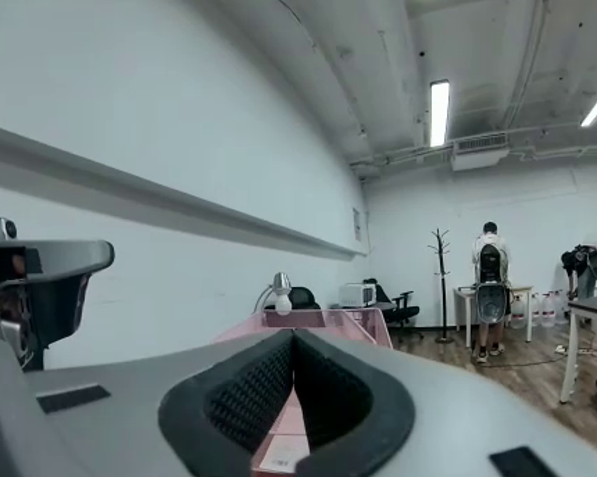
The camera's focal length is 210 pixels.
Give me the range from the camera to point (444, 82). 1.52 meters
How far does point (103, 265) lie from the point of view of this shot? 0.15 meters
hey which is further back, point (185, 140) or point (363, 294) Point (363, 294)
How far is it from point (363, 294) over to point (185, 140)? 2.30 meters
depth from camera for point (447, 319) 3.26 meters
Where along the depth axis is point (314, 226), counting from the camera? 2.12 meters
How far does the camera sit from point (339, 236)? 2.76 meters
